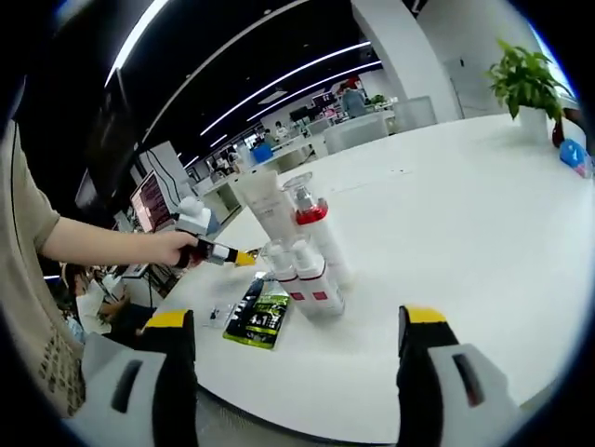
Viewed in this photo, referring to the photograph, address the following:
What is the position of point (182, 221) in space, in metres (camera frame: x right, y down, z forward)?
(-0.220, -0.004, 0.337)

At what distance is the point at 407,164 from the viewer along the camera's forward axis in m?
0.51

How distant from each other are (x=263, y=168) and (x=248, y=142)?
2.88 metres

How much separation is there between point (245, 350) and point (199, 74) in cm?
351.1

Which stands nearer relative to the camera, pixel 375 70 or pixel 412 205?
pixel 412 205

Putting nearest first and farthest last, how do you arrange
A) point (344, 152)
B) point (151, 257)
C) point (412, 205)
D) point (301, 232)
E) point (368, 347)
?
point (368, 347) < point (301, 232) < point (151, 257) < point (412, 205) < point (344, 152)

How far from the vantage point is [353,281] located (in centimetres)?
26.8

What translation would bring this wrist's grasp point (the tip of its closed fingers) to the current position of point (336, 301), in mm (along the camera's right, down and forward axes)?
(37, 37, 88)

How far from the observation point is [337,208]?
19.16 inches

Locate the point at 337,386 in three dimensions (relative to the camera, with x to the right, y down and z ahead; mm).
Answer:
(44, 168, 146)

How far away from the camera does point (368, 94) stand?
434.7 centimetres

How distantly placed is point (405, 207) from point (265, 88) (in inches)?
185.50

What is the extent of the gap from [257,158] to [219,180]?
1223mm

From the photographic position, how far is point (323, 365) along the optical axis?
177mm

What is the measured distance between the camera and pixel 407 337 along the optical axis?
0.07 m

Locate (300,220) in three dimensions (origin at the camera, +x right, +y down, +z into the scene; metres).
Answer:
(0.006, -0.003, 0.228)

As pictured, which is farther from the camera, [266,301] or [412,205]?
[412,205]

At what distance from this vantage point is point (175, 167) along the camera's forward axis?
144.49 inches

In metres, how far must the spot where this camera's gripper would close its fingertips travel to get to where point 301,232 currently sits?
0.12

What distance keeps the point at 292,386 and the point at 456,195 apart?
1.396ft

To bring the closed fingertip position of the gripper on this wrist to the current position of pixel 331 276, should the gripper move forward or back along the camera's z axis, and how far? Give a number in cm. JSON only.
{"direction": "forward", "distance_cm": 9.0}

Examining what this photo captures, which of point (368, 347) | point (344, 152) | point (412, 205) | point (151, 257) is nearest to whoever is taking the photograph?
point (368, 347)

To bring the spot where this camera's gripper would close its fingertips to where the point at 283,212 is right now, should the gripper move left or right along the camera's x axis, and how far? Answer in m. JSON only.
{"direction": "left", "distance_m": 0.026}

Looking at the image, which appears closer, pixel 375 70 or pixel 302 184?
pixel 302 184

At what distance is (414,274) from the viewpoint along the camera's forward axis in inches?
8.72

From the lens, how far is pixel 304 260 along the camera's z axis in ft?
0.64

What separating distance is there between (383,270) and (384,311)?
0.07 m
